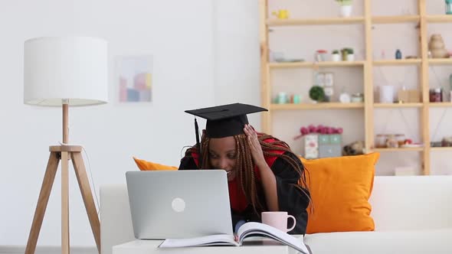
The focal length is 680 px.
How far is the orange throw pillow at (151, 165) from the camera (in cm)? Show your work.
Edges: (132, 158), (177, 169)
Real size ≈ 21.3 cm
Size in pixels = √((177 - 132)² + (169 - 158)²) = 46 px
Depth = focal length × real size / size in pixels = 680 × 21.3 / 46 = 314.9 cm
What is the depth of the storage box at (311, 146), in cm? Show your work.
Edges: (311, 134), (311, 158)
Real size ≈ 19.6 cm
Size in pixels = 158 - 134 = 24 px
Depth = focal length × real size / size in pixels = 680 × 19.6 / 24 = 555.3 cm
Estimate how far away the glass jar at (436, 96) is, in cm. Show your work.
Edges: (436, 87), (436, 102)
Real size ≈ 11.4 cm
Size in pixels = 102 - 87 = 15 px
Depth = focal length × real size / size in pixels = 680 × 11.4 / 15 = 516.8 cm
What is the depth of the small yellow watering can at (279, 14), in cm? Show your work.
Edges: (272, 14), (288, 14)
Real size ≈ 13.3 cm
Size in pixels = 288 - 272 = 16 px
Depth = focal length × real size / size in pixels = 680 × 13.3 / 16 = 565.2 cm
